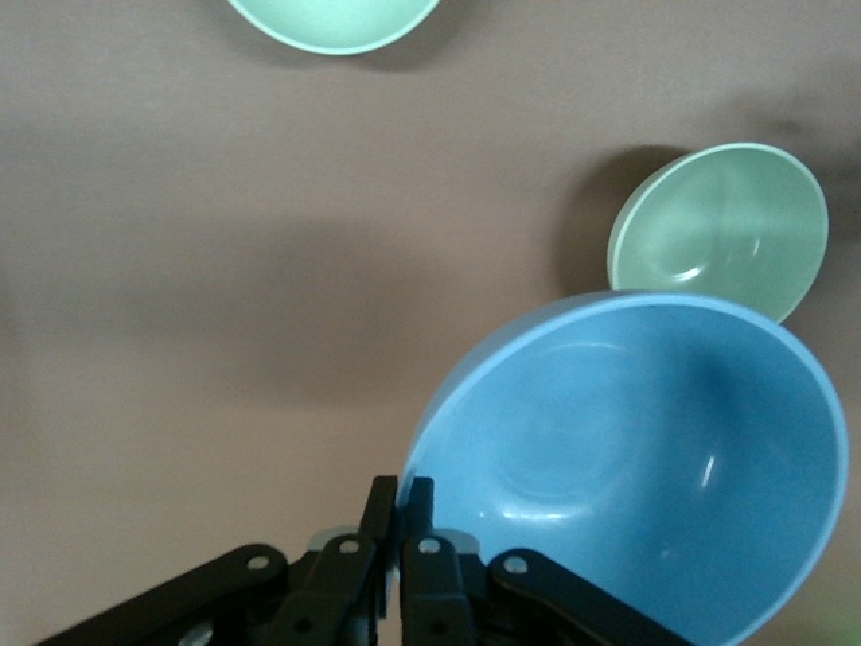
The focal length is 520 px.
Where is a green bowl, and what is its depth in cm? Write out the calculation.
Pixel: (720, 229)
Edges: (625, 204), (827, 244)
Span in pixels = sqrt((827 - 625)^2 + (244 - 204)^2) = 206 px
Physical span ≈ 13.1 cm
Depth = focal length * physical span / span in pixels = 520 * 13.1 / 206 = 33.1 cm
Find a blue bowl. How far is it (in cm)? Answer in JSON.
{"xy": [646, 458], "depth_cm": 18.7}
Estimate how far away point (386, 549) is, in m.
0.132
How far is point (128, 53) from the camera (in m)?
0.308
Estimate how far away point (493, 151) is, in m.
0.339
